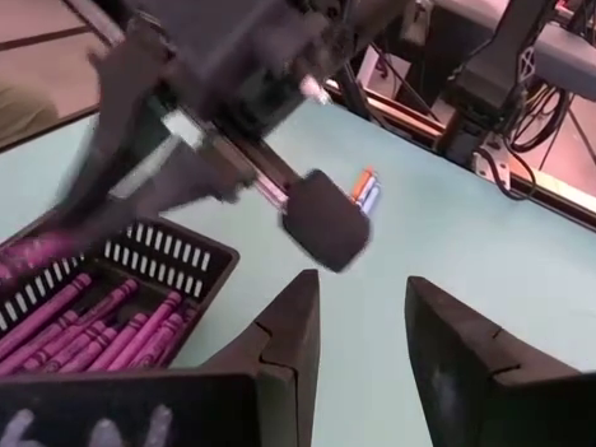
Q1. How far is point column 380, row 349 from me, looking through this camera? Measure in metres. Roughly is fine.
A1. 0.31 m

Q2. How far is point column 64, row 40 from me, looking through this camera? Measure in metres. Roughly is fine.
A2. 2.30 m

Q3. How far is point column 389, row 349 from me, looking through this camera? Measure in metres. Roughly is fine.
A3. 0.31 m

